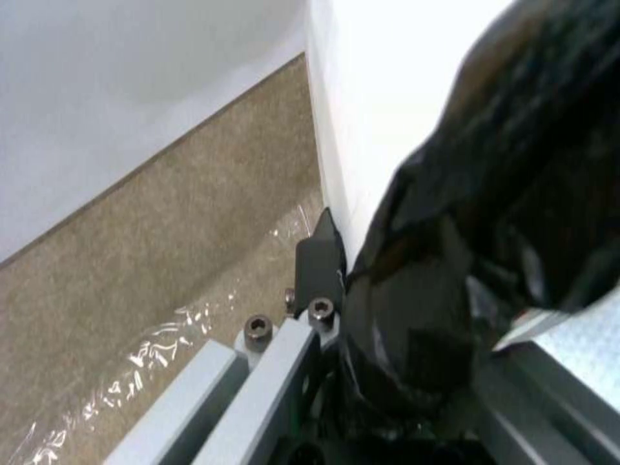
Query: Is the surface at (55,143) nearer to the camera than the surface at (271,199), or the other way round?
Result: the surface at (55,143)
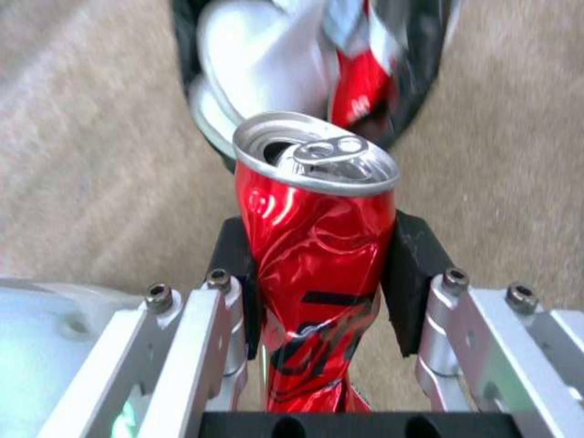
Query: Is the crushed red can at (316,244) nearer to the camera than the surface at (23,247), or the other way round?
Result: the crushed red can at (316,244)
